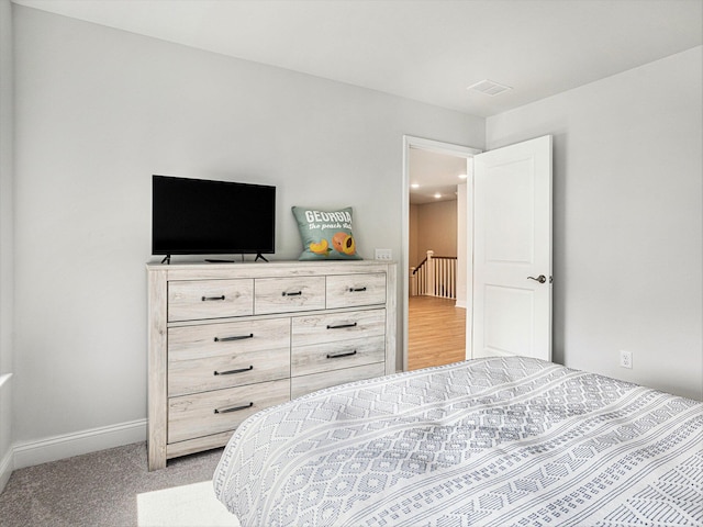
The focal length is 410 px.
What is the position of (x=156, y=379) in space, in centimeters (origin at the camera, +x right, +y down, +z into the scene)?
(-101, 60, 213)

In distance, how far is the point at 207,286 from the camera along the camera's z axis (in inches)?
88.7

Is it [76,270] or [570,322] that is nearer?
[76,270]

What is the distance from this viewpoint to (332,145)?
321cm

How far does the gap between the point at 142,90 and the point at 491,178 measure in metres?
2.92

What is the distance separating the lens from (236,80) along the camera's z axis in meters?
2.82

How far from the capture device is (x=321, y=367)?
2586mm

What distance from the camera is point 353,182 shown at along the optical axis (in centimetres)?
330

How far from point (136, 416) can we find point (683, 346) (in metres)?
3.56

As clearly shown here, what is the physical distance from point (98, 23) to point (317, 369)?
7.97 feet

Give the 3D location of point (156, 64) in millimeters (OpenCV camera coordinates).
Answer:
(-1216, -1243, 2559)

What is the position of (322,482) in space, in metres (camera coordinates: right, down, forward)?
(-0.06, 0.46, 0.86)

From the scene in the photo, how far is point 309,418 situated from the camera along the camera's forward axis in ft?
3.75

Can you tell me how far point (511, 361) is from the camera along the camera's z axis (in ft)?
5.70

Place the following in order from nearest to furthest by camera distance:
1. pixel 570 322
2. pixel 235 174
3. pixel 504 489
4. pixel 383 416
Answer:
pixel 504 489, pixel 383 416, pixel 235 174, pixel 570 322

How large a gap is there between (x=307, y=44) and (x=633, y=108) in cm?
236

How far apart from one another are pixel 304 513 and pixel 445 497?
10.9 inches

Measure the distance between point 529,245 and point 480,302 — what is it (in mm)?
740

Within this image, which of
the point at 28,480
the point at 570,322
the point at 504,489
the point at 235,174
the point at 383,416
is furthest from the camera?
the point at 570,322

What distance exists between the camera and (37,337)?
89.2 inches

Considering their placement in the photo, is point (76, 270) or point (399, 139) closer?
point (76, 270)

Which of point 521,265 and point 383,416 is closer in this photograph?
point 383,416

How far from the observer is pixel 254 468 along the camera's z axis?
1040 millimetres
